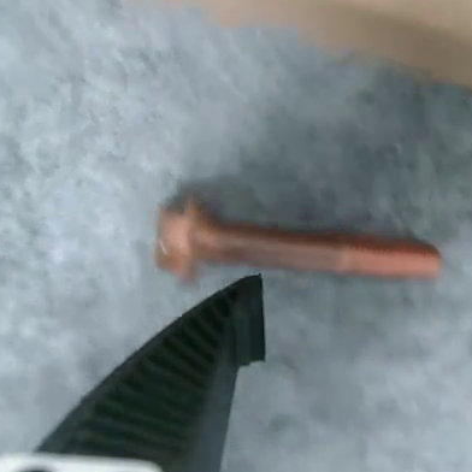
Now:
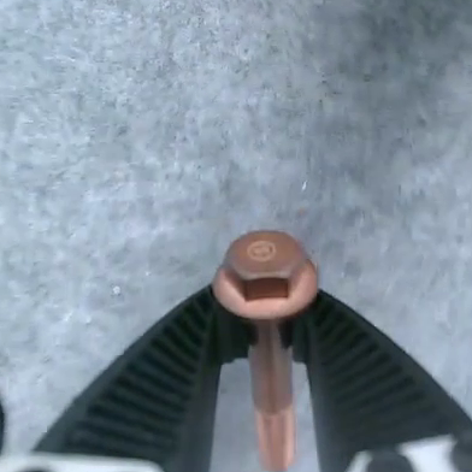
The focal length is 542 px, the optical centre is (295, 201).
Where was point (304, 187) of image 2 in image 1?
hidden
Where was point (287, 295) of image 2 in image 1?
moved
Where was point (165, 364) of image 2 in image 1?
on the gripper
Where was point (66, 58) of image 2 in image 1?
out of view
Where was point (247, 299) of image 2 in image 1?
moved
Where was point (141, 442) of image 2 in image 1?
on the gripper
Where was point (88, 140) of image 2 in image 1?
out of view
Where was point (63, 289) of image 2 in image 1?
out of view
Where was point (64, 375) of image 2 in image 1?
out of view
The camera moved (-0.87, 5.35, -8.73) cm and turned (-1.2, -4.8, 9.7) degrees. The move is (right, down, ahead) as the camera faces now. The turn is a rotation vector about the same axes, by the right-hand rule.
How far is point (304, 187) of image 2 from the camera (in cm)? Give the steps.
In image 1: hidden, so can't triangulate
Depth ≈ 23.6 cm
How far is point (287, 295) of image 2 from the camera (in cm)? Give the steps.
In image 1: it moved, so can't triangulate
Depth ≈ 10.3 cm
